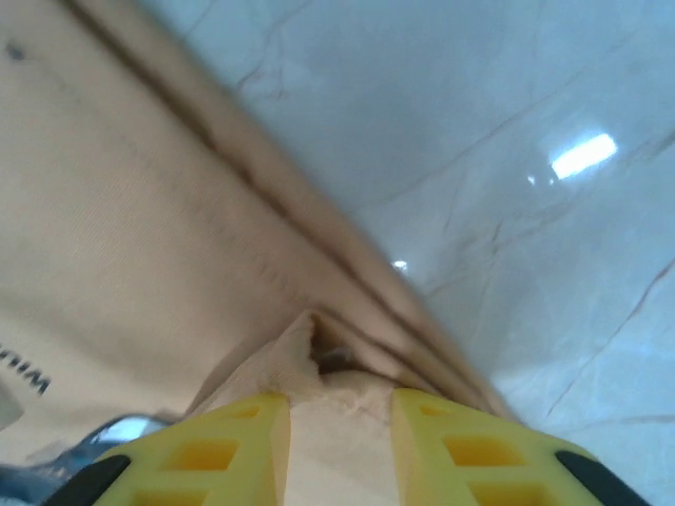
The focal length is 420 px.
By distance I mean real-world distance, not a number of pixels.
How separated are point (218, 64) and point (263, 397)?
6.2 centimetres

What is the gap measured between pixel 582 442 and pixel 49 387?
0.14 metres

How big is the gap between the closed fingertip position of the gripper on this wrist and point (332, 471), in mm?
30

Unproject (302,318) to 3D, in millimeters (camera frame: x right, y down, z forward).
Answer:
(-6, 14, 88)

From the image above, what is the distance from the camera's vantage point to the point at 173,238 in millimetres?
84

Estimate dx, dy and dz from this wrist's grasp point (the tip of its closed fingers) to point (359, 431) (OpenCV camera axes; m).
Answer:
(0.005, 0.008, 0.007)

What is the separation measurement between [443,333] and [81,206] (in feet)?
0.26

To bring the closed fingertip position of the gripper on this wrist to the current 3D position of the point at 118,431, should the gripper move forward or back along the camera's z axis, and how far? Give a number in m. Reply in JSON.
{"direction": "forward", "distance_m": 0.029}

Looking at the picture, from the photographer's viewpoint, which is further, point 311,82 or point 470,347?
point 470,347

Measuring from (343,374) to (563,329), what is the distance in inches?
1.82

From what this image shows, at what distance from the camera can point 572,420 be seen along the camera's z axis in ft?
0.32

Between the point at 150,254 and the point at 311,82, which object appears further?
the point at 150,254

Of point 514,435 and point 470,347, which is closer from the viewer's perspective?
point 514,435

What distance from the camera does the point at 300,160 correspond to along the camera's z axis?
7.1 centimetres

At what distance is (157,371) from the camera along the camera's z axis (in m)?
0.11

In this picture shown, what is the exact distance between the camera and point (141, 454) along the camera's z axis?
6.4 cm

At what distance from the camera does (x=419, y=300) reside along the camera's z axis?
0.275ft

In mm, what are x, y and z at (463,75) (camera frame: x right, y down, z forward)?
(19, -26, 60)

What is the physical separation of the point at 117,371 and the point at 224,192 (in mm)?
66

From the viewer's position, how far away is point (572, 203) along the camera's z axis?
0.07 metres

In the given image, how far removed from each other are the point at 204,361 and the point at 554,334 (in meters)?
0.08

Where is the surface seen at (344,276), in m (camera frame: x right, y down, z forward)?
(0.002, 0.004, 0.083)

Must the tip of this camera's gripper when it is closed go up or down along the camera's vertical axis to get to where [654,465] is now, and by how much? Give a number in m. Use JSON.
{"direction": "down", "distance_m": 0.017}

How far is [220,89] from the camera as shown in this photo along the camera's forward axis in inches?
2.61

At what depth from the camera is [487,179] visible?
0.07 meters
